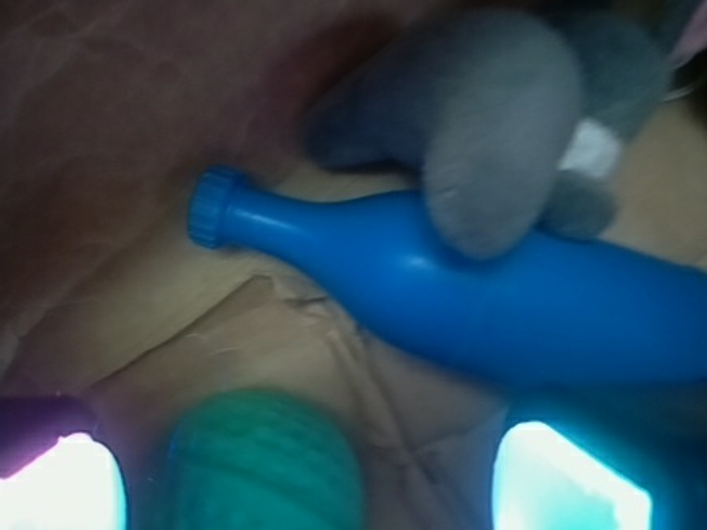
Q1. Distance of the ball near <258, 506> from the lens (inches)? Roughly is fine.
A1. Somewhere near 4 inches.

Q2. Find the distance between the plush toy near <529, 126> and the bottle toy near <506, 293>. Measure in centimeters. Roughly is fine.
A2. Straight line: 3 centimeters.

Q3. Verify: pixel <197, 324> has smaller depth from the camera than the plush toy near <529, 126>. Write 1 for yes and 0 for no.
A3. 0

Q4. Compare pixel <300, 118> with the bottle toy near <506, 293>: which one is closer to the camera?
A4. That's the bottle toy near <506, 293>.

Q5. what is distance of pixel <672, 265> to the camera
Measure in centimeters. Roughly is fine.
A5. 11 centimeters.

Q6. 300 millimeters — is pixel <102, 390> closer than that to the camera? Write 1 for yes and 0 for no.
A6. 1

